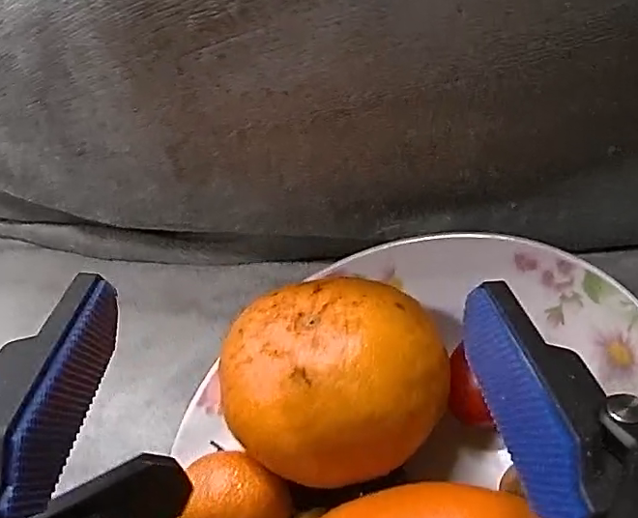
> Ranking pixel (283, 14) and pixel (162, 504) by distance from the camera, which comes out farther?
It's pixel (283, 14).
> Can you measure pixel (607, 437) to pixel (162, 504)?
About 90 mm apart.
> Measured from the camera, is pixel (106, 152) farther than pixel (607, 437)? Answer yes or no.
yes
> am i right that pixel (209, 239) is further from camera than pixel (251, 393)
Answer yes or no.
yes
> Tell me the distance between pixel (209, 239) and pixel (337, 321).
Best guess: 153 mm.
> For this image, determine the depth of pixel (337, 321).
It's about 172 mm away.
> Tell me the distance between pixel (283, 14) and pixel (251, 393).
They're about 108 mm apart.
